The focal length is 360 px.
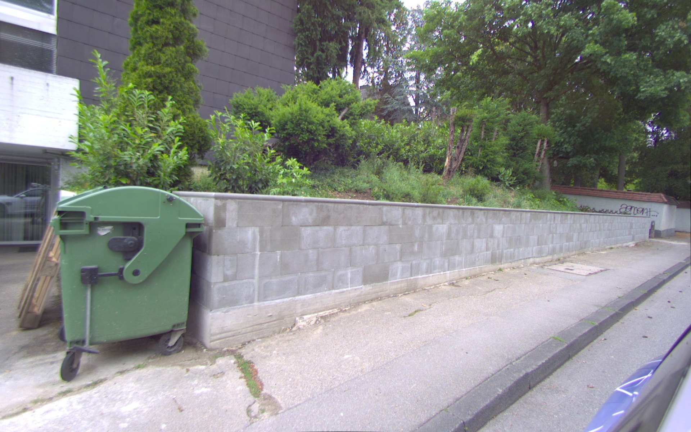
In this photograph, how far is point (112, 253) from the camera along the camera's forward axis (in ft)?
9.15

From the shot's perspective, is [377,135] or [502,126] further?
[502,126]

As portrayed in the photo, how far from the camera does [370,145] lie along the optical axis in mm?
9589

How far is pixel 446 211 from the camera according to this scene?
5.78m

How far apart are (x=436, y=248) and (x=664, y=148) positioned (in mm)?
23127

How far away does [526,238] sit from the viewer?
779 cm

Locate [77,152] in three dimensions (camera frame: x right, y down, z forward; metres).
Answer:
(-2.93, -0.64, 3.97)

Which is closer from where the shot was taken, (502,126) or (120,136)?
(120,136)

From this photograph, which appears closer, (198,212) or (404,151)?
(198,212)

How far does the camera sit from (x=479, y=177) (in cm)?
1150

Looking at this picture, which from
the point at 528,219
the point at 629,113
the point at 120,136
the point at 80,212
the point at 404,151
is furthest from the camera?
the point at 629,113

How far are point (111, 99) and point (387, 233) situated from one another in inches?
149

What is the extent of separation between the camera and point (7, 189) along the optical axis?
856 cm

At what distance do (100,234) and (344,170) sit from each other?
18.6 feet

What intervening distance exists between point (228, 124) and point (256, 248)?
220cm

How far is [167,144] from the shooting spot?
4.49m

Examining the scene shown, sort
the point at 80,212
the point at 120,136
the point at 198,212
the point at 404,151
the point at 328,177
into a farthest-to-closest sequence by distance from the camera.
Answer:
the point at 404,151 > the point at 328,177 > the point at 120,136 > the point at 198,212 > the point at 80,212

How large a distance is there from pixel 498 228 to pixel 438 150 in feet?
17.2

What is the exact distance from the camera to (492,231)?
268 inches

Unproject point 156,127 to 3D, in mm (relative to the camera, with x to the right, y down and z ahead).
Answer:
(-2381, -1038, 4602)

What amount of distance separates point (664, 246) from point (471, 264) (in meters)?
12.4

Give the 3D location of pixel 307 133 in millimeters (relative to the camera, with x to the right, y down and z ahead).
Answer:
(-579, -1301, 6138)

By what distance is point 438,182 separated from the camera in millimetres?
9548
